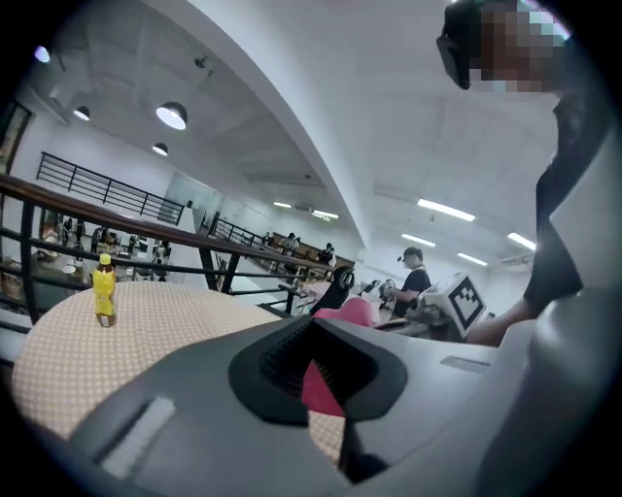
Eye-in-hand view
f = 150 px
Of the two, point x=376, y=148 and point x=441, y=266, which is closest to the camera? Point x=376, y=148 is nearer.
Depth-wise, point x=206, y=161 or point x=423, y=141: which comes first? Pretty sure it's point x=423, y=141.
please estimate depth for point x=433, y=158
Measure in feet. The depth is 7.9 feet.
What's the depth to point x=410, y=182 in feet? Point x=410, y=182 sits about 11.6 feet away.
